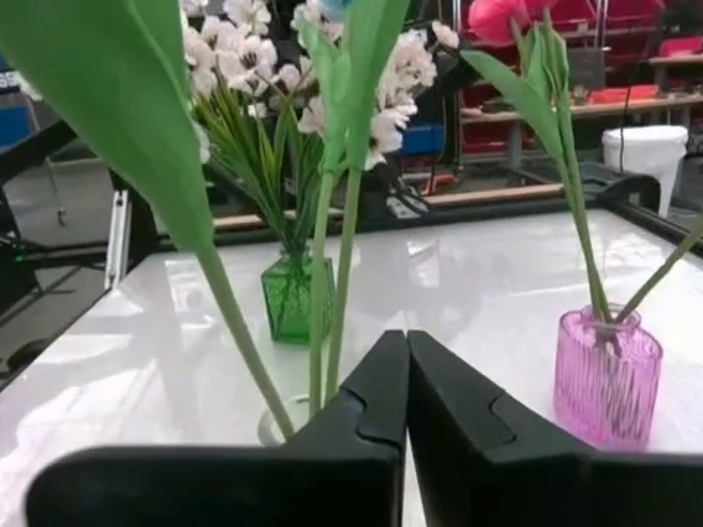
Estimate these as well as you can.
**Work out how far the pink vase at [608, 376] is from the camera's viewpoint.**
11.0 in

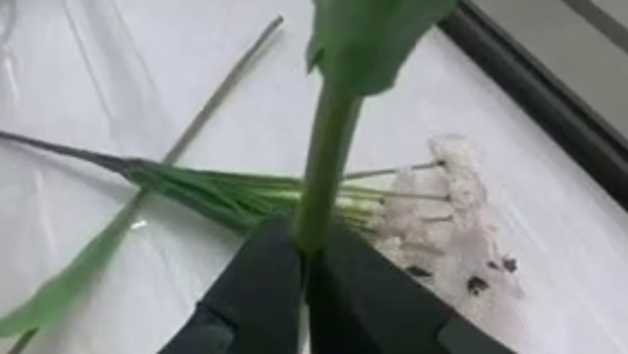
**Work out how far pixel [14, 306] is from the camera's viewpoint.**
13.1 in

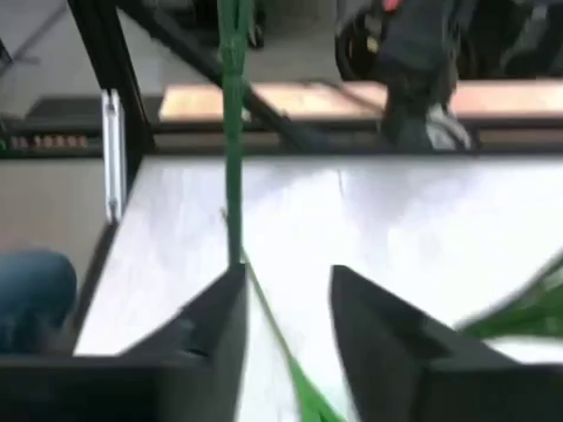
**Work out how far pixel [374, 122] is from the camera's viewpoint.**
21.2 in

